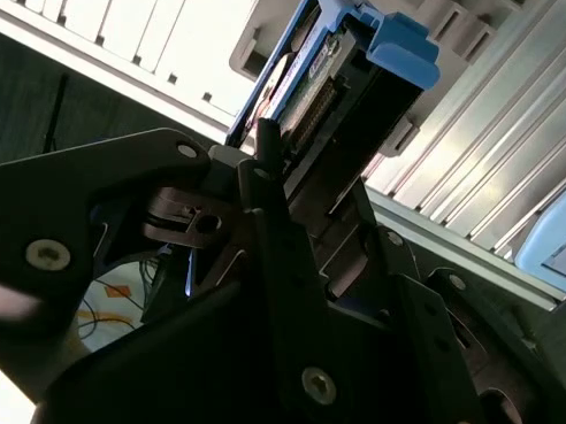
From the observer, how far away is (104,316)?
1.593m

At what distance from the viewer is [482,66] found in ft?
1.484

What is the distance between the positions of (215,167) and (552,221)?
489mm

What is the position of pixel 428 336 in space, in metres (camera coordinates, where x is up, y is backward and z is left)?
(-0.024, -0.090, -0.028)

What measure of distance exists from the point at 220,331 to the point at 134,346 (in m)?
0.015

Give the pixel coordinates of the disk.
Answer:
[319, 82]

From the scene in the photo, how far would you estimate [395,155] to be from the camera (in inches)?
19.44

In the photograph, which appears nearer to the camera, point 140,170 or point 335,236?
point 140,170

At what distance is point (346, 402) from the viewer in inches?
2.70

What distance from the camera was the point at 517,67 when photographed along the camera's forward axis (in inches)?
17.84

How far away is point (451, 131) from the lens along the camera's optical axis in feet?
1.611

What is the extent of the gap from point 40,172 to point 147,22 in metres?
0.401

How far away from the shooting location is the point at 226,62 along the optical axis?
17.87 inches

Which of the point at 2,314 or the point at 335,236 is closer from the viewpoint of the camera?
the point at 2,314

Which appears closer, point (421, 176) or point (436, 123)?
point (436, 123)

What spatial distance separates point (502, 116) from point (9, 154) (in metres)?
1.426

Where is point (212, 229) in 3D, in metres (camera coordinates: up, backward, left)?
(-0.004, -0.115, 0.018)

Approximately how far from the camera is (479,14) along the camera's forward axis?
0.417 meters
